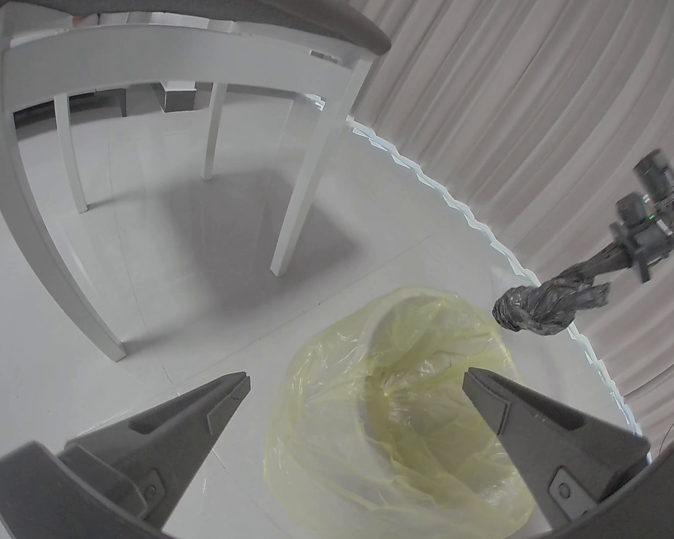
Which one is less deep in the scene, point (264,166) or point (440,394)? Answer in a sentence.
Answer:
In the comparison between point (264,166) and point (440,394), the closer to the camera is point (440,394).
What is the depth separation between point (140,254) and point (522,255), the farther of the two? Roughly is fine. Answer in a sentence.
Answer:
The depth gap between point (140,254) and the farther point (522,255) is 28 in.
What's the distance to point (482,153) from the camera position? Roughly is fine. Tell me briefly.
Answer:
Along the camera's viewing axis, point (482,153) is 42 in out.
Is point (419,198) in excess of 32 in from the lens? Return a boolean.
Answer:
true
Tell me the distance from the camera to point (538,263). Roughly is fine. Answer in a sentence.
Answer:
The distance between the camera and point (538,263) comes out to 41 in.
